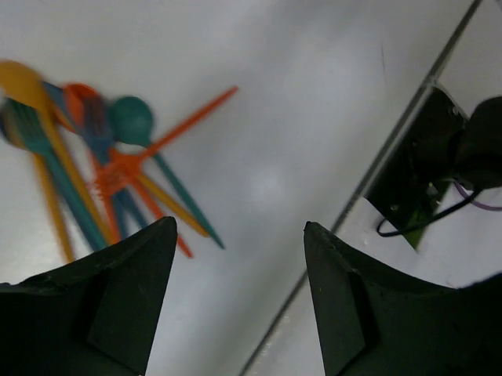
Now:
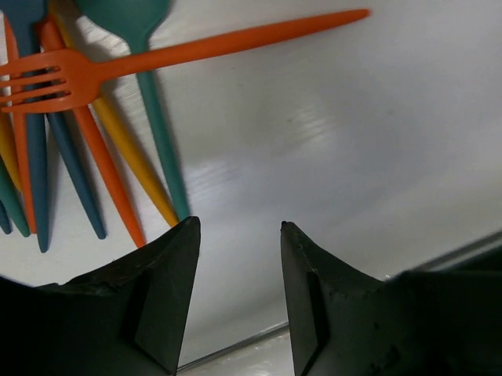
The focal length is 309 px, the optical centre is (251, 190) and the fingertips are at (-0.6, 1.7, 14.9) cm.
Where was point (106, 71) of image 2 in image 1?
[139, 158]
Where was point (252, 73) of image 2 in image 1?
[201, 139]
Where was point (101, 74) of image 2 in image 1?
[138, 159]
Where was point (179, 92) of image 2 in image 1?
[174, 160]
